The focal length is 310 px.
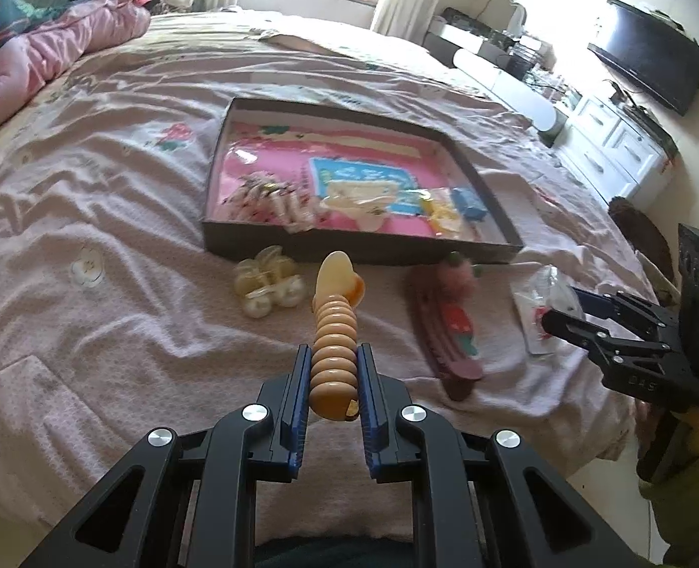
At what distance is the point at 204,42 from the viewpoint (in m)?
0.61

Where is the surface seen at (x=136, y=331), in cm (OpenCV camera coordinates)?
(-12.7, 2.9, 15.2)

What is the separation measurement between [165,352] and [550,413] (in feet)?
0.95

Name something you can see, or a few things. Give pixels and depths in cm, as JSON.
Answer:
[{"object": "orange ribbed hair clip", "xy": [334, 342], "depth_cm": 11.7}, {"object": "pink fuzzy clip", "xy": [458, 272], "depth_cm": 24.2}, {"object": "dark tray", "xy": [357, 252], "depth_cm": 23.4}, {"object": "maroon hair clip", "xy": [443, 342], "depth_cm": 20.9}]

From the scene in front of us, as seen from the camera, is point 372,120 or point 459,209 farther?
point 372,120

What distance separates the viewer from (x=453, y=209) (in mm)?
317

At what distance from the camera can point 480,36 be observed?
183.7cm

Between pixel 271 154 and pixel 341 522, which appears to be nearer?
pixel 341 522

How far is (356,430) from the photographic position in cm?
16.7

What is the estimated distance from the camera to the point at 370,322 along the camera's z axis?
0.21m

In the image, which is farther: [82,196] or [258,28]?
[258,28]

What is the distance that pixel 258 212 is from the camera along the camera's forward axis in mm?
201

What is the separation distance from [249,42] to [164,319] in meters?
0.88

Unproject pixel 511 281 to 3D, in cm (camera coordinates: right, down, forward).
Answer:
(17.0, -0.2, 29.2)

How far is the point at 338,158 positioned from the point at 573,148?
153.8 centimetres

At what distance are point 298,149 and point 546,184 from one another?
1.623 feet

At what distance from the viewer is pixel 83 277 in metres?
0.16

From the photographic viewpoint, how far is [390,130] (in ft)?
1.27
